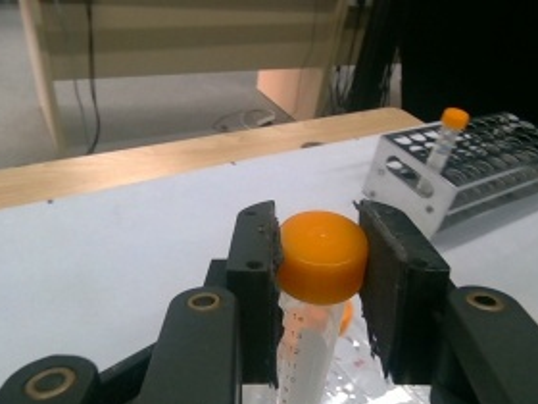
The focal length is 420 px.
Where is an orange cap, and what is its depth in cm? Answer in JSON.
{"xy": [321, 272], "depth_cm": 9.5}
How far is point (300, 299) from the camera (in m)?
0.099
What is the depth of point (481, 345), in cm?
6.2
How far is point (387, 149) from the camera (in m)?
0.440
